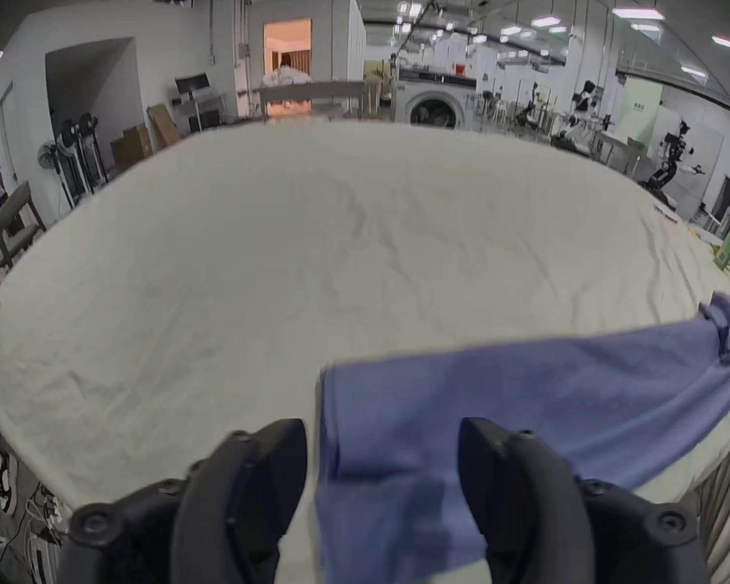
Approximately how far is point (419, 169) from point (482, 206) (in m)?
0.15

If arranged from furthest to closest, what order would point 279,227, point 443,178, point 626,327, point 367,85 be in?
point 367,85 → point 443,178 → point 279,227 → point 626,327

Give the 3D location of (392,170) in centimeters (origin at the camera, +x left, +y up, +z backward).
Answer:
(-4.4, 20.3, -43.6)

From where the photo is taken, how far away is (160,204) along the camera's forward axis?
1.199 ft

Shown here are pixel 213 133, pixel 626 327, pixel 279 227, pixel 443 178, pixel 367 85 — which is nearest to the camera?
pixel 626 327

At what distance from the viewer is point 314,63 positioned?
4.81 m

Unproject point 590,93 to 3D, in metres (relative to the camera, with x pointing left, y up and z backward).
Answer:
(-3.554, 3.279, -2.698)

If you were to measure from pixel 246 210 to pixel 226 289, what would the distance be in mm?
149

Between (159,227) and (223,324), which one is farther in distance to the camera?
(159,227)

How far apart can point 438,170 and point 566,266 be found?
11.28 inches

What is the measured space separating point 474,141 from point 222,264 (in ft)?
2.49

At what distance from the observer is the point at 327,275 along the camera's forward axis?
23.5cm

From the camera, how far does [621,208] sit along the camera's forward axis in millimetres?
440

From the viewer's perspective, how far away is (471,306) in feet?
0.69

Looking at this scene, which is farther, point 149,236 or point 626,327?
point 149,236

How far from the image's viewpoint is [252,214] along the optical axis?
0.32m

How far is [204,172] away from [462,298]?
20.98 inches

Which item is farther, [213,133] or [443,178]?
[213,133]

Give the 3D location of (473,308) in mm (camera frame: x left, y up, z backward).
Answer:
(-86, -13, -208)

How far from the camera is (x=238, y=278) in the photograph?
232 millimetres

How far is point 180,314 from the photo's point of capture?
7.88 inches

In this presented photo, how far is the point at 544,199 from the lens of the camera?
0.40m

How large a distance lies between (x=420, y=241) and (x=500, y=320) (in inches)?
4.57
